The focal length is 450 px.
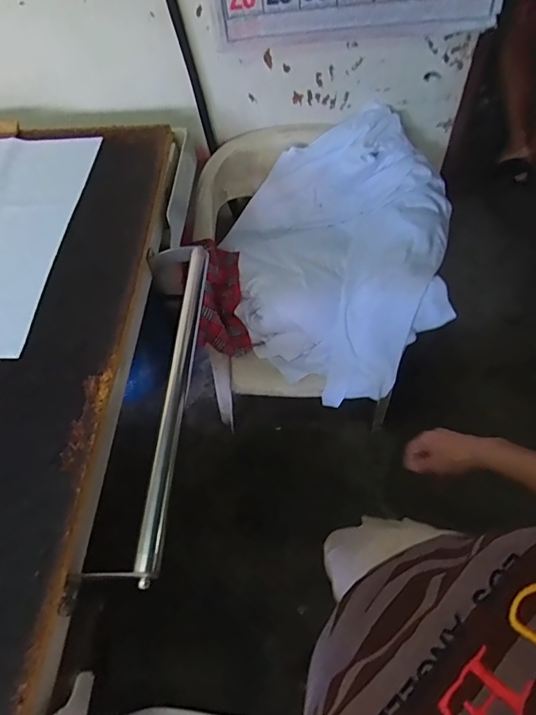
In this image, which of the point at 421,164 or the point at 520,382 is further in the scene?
the point at 520,382

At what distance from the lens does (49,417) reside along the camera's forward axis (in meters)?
0.597

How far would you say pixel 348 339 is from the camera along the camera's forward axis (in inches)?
43.52

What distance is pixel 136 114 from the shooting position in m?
0.988

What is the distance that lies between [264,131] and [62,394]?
811mm

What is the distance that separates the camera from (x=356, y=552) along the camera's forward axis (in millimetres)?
678

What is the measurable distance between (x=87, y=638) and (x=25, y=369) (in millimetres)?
770

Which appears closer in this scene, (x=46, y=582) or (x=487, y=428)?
(x=46, y=582)

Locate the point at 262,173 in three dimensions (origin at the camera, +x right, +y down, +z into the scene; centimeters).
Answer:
(-1.5, -47.8, 116.7)

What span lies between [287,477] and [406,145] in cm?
97.6

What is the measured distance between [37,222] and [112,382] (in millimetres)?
366

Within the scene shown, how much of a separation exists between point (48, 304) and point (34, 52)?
0.679 metres

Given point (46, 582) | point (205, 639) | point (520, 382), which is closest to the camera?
point (46, 582)

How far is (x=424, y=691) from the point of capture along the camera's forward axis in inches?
9.67

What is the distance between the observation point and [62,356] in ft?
2.138

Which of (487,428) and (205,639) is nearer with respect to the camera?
(205,639)

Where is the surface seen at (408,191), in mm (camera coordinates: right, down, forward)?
(320, -376, 1018)

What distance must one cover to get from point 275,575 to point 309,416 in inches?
19.13

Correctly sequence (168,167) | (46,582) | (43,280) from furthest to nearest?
(168,167) > (43,280) > (46,582)

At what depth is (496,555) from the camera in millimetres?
283

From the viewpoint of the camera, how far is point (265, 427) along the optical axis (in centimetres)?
145.3

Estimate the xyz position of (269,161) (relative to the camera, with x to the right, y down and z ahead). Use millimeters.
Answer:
(4, -500, 1142)

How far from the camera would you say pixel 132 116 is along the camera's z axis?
99.0 centimetres
